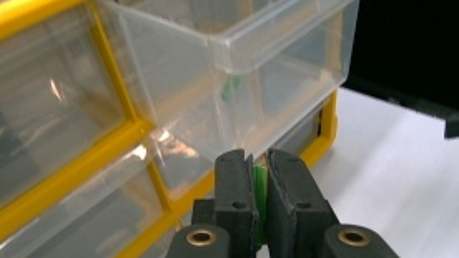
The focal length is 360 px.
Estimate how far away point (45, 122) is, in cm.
19.5
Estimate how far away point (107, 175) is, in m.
0.229
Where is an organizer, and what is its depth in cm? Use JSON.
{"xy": [245, 30], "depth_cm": 13.6}
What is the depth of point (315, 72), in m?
0.208
